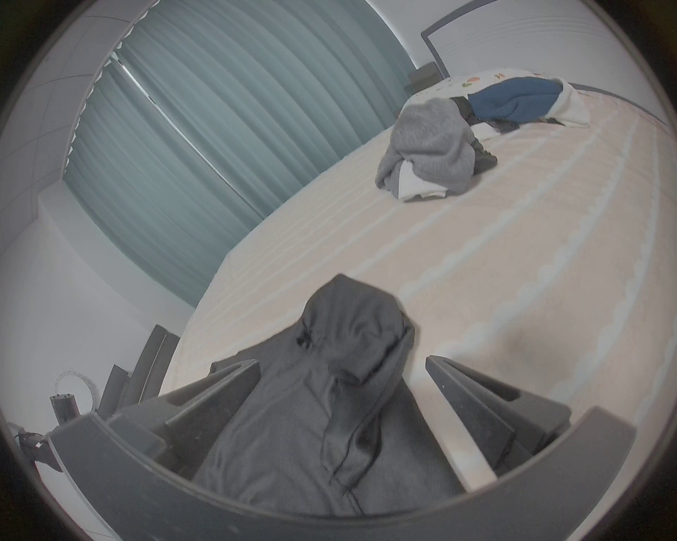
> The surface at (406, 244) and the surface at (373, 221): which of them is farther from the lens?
the surface at (373, 221)
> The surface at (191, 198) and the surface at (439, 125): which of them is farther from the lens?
the surface at (191, 198)
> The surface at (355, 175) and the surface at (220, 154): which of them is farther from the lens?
the surface at (220, 154)
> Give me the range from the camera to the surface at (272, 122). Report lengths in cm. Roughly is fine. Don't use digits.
one hundred two centimetres
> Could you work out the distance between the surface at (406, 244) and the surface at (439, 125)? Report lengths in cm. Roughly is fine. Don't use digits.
twenty centimetres
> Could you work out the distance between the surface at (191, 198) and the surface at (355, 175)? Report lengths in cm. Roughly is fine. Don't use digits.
one hundred forty-nine centimetres
